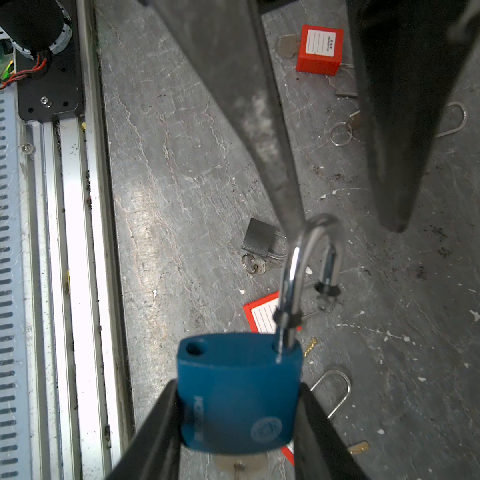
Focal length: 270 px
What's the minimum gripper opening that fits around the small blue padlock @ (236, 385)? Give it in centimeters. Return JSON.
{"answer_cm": 3.6}
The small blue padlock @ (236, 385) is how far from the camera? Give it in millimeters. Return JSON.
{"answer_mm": 78}
